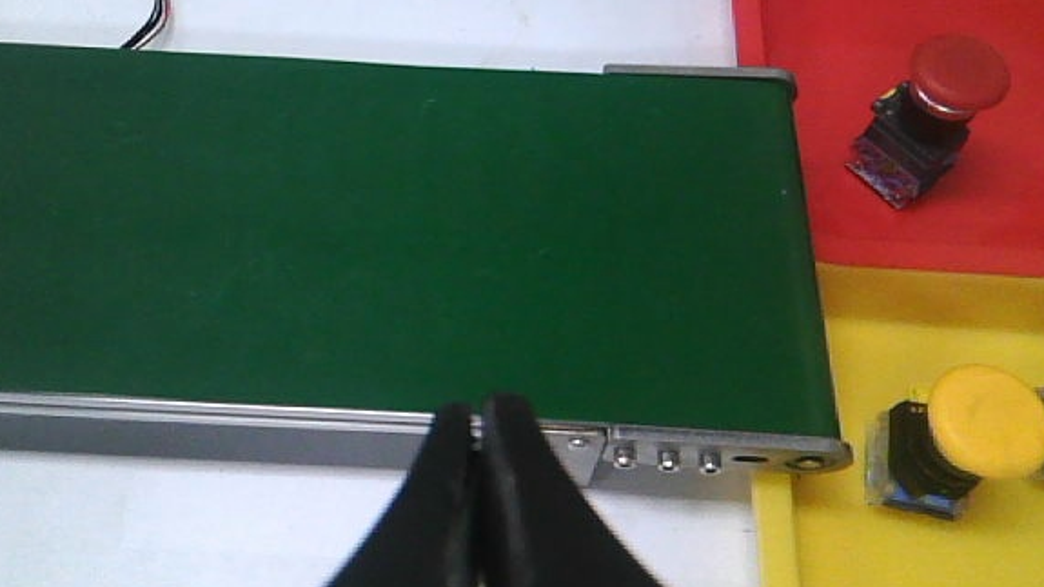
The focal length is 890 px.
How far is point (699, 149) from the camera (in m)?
0.350
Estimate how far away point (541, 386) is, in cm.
30.3
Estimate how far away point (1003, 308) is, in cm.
37.4
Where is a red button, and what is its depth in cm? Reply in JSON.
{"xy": [959, 75], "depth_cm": 35.4}
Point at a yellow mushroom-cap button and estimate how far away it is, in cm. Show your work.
Position in the image: (992, 429)
Edge pixels: (990, 368), (990, 477)
Size in the image = 477 - 368 = 109 px
Actual size ≈ 3.6 cm
Depth = focal length · actual size / size in the image = 890 · 3.6 / 109 = 29.4 cm
